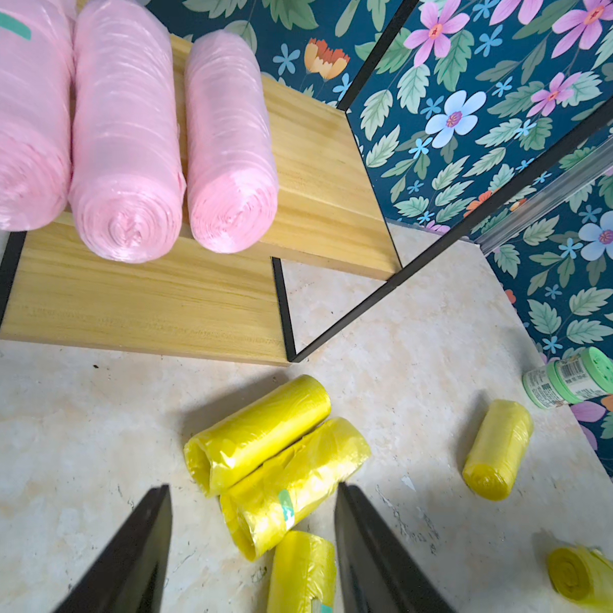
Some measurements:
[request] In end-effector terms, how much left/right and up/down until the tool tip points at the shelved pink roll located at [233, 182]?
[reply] 12 mm to the left, 66 mm up
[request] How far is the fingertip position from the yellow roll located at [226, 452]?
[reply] 188 mm
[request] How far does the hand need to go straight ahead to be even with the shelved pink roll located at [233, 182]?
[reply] 104 mm
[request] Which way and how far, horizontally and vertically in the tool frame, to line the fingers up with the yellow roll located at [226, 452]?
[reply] 26 mm to the left, 131 mm down
